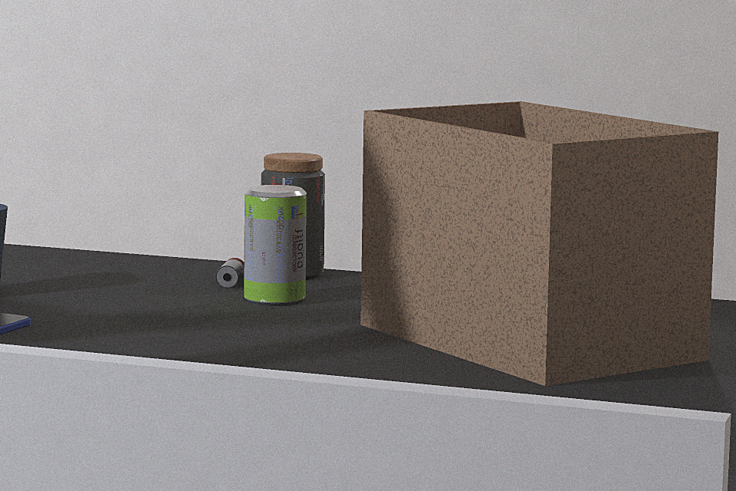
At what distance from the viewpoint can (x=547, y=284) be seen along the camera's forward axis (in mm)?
1842

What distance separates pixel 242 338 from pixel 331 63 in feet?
2.26

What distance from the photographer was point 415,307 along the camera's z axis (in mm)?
2017

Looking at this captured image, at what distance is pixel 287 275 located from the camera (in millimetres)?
2181

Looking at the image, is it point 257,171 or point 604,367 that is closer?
point 604,367

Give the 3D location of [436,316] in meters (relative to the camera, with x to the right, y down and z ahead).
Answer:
(0.066, 0.069, 1.989)

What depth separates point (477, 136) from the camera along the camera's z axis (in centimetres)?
191.0

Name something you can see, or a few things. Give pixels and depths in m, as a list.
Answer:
- can (274, 245): 2.173 m

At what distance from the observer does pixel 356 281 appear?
2332 mm

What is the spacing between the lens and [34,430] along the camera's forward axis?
1299mm

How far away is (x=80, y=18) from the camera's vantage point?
2.74 metres

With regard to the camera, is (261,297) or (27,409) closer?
(27,409)

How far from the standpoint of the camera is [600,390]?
6.054 ft

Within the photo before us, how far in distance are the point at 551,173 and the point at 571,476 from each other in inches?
26.28

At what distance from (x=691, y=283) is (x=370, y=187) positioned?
0.34 m

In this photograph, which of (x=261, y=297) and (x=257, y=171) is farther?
(x=257, y=171)

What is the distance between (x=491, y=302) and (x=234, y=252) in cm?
85.8

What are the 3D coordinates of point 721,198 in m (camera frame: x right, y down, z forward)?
(0.429, -0.057, 2.499)
